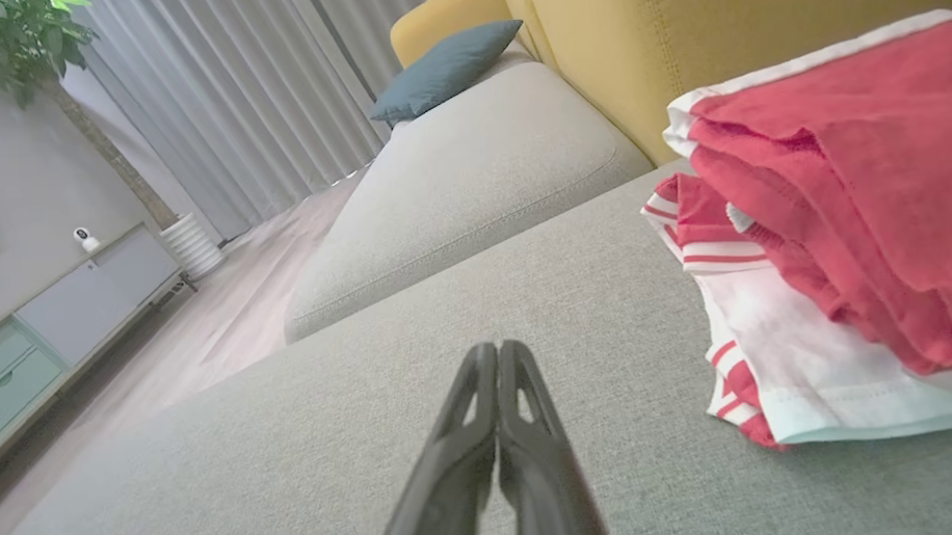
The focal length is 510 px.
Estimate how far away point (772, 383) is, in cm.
17.4
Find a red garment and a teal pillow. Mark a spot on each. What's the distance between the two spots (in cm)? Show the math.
Red garment: pixel (936, 165), depth ~ 14.1 cm
Teal pillow: pixel (461, 56), depth ~ 163.4 cm
Difference across the image ~ 82.6 cm
Depth difference = 163.4 - 14.1 = 149.3 cm
Total distance = sqrt(difference across the image**2 + depth difference**2) = sqrt(82.6**2 + 149.3**2) = 170.6 cm
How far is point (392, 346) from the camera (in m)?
0.376
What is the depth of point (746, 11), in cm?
46.5
